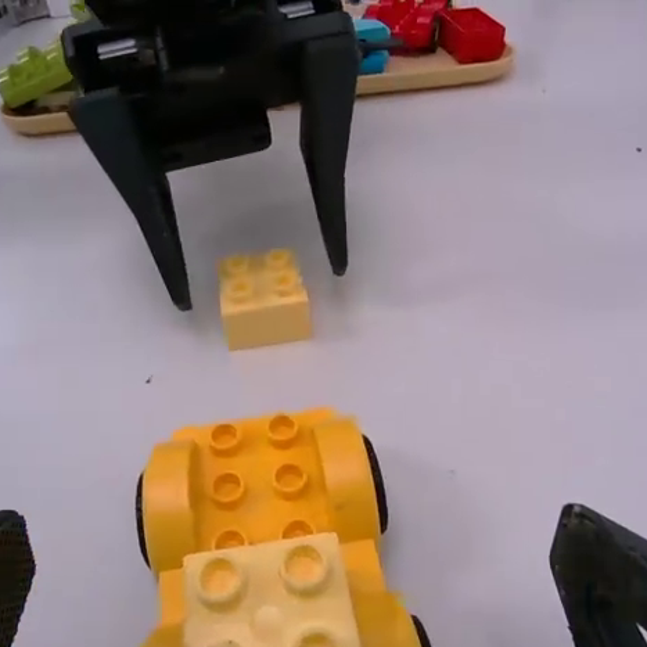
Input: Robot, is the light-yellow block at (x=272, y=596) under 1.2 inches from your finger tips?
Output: Yes.
